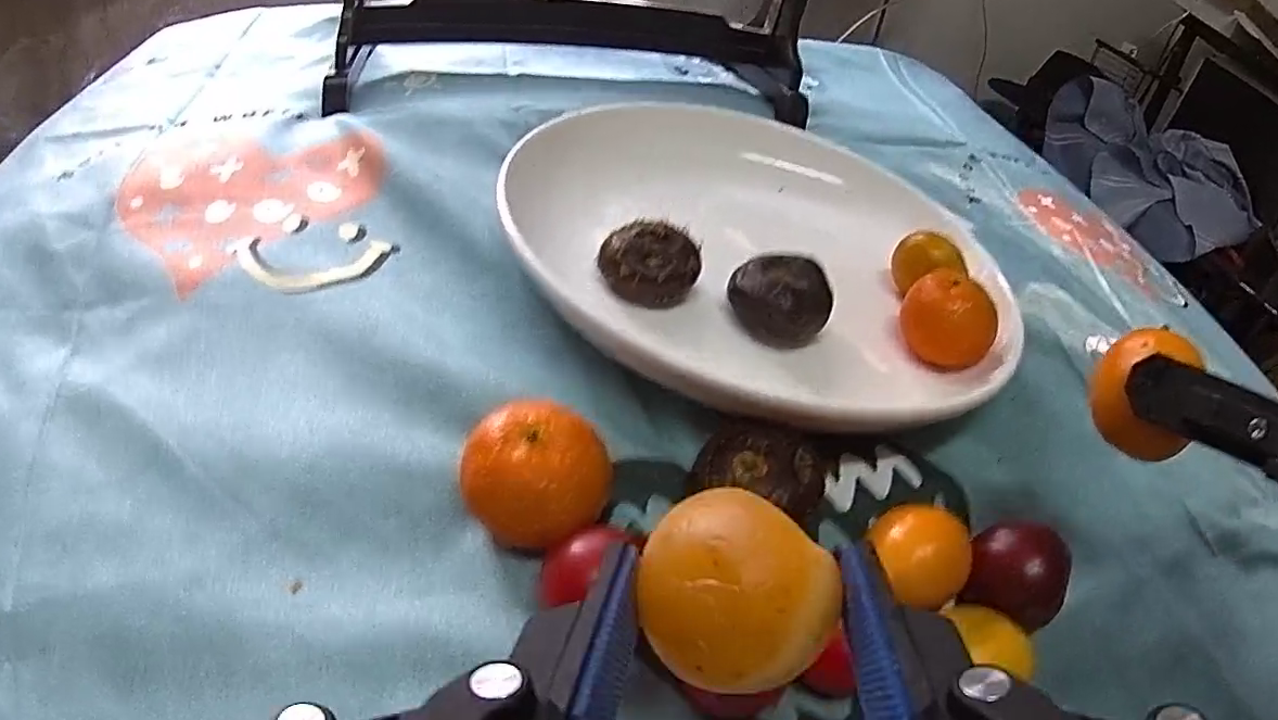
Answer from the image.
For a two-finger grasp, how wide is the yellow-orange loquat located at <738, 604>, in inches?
Just about 1.4 inches.

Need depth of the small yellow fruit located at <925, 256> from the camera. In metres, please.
About 0.319 metres.

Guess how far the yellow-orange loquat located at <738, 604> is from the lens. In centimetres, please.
About 10.5 centimetres.

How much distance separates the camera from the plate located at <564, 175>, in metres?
Maybe 0.311 metres.

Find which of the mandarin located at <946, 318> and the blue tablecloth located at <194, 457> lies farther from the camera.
Looks like the mandarin.

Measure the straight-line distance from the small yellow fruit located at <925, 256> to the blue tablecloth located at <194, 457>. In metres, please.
roughly 0.325 metres

